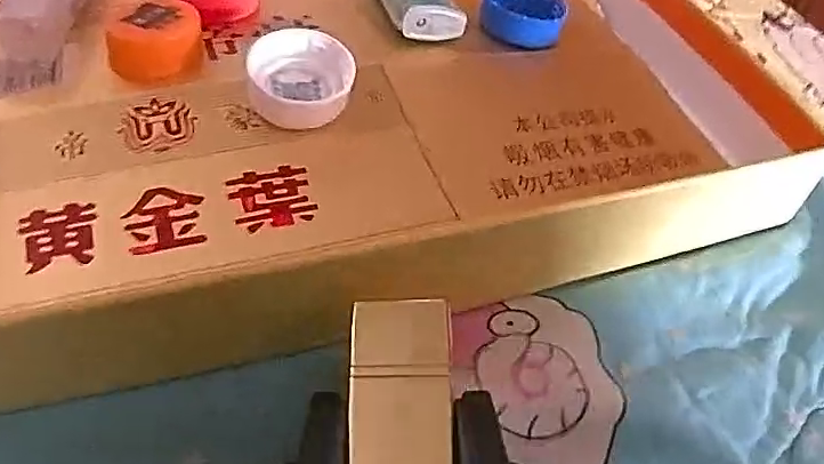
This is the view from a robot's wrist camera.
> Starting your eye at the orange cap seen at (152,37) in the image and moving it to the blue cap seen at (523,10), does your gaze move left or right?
right
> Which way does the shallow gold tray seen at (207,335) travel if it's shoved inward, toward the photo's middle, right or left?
right
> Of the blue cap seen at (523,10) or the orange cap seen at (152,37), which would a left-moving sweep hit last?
the orange cap
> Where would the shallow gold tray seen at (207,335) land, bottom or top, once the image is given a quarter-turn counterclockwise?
bottom
